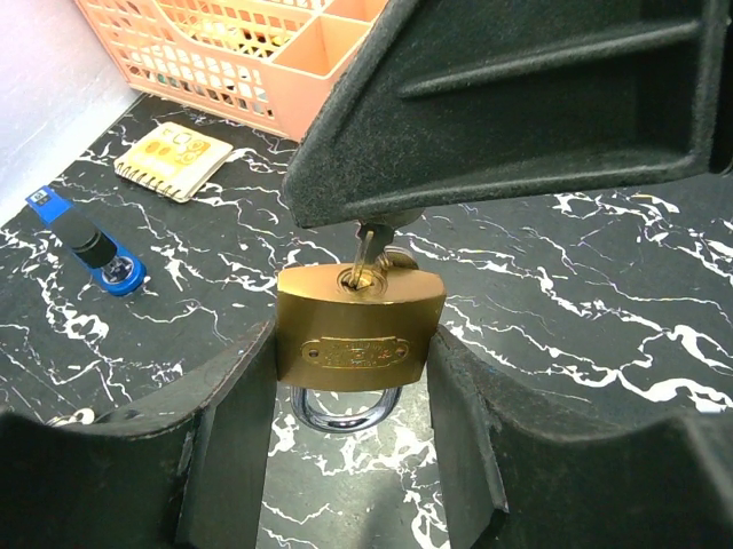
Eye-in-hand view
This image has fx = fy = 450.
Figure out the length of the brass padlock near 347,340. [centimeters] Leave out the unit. 4.7
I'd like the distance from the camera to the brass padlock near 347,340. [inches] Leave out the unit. 5.1
